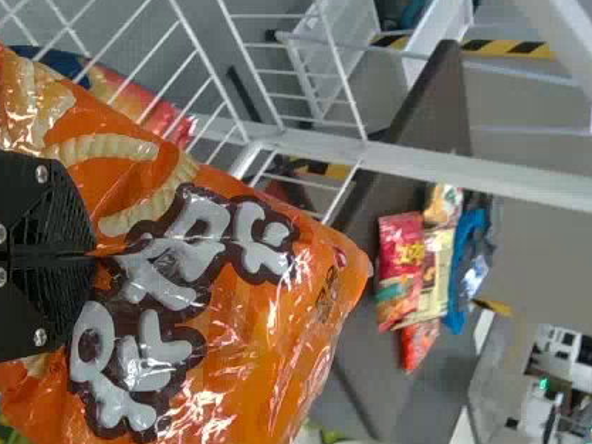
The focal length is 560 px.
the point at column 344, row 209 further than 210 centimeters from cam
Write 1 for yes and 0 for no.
0
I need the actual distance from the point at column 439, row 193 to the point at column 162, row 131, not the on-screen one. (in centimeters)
The distance is about 98.5 centimeters.
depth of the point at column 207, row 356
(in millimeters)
Roughly 152 millimeters from the viewpoint.
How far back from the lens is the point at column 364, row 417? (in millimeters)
Roughly 1359 millimeters.
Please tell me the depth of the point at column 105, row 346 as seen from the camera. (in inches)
Roughly 6.0 inches from the viewpoint.
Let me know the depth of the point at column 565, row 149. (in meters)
The point at column 565, row 149 sits about 1.668 meters away.
